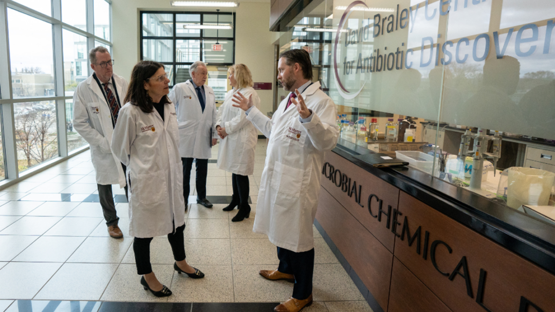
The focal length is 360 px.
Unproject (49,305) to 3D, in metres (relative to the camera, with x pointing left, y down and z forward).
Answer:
(1.42, 0.93, 2.22)

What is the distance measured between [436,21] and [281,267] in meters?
1.98

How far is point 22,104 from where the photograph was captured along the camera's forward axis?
17.6 feet

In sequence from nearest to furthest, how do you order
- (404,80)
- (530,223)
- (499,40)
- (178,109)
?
(530,223) → (499,40) → (404,80) → (178,109)

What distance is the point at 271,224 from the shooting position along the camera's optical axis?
2.18 m

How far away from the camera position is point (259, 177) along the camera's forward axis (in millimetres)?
5828

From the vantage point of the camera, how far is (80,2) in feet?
25.9

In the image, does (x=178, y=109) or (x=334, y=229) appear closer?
(x=334, y=229)

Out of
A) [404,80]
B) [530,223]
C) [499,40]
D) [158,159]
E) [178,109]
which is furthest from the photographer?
[178,109]

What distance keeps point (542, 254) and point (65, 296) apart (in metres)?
2.59

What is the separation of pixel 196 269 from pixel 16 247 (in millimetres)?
1635

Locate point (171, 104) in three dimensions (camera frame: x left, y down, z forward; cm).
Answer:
(70, -34, 236)

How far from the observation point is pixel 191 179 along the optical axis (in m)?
5.59

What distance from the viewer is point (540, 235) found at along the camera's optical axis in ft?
3.82

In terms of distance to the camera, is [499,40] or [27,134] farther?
[27,134]

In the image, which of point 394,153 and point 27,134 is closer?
point 394,153

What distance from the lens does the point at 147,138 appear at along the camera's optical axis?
2.14 m

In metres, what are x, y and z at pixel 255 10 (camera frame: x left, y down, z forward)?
(0.65, -4.21, 10.32)

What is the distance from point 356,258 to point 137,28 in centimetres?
980

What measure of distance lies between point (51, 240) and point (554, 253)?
3530 millimetres

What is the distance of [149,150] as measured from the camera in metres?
2.14

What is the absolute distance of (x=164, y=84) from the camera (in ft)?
7.31

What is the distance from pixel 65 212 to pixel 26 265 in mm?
1252
